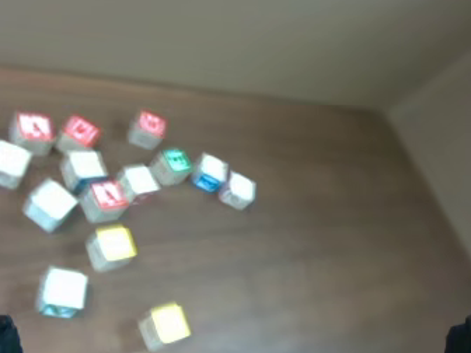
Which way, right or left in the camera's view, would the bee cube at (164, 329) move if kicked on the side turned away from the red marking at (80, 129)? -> left
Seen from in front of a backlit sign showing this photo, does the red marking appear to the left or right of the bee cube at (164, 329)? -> left
